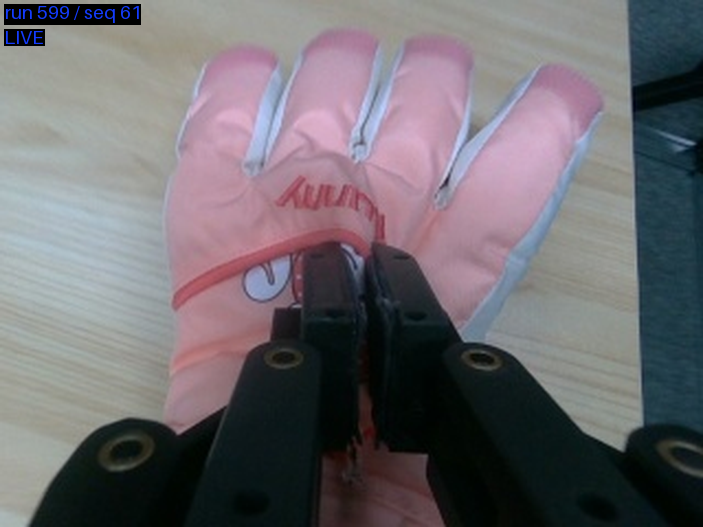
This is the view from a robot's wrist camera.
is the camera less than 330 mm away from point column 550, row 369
Yep
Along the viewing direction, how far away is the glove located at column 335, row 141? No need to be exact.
160 mm
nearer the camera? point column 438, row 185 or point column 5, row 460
Point column 5, row 460
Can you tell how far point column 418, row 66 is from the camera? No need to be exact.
177 mm
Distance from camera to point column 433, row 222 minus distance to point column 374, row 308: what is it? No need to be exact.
59 mm
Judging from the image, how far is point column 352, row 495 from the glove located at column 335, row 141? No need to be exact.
109 mm
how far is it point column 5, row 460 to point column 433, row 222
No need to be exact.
138 mm
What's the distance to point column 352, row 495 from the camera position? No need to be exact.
92 mm
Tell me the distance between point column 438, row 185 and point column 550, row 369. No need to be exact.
73 mm
